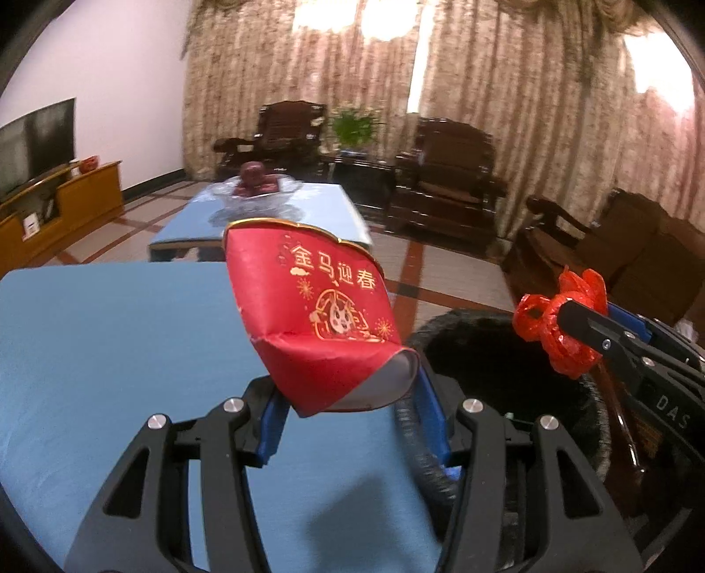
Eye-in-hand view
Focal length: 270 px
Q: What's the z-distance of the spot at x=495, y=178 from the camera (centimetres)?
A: 165.6 cm
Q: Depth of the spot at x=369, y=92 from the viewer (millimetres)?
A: 2139 mm
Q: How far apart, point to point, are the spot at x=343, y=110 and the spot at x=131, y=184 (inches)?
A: 106.3 in
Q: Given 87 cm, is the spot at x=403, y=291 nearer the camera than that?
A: no
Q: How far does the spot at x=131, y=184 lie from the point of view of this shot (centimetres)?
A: 230.5 cm
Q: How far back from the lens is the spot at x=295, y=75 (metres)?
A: 2.174 m
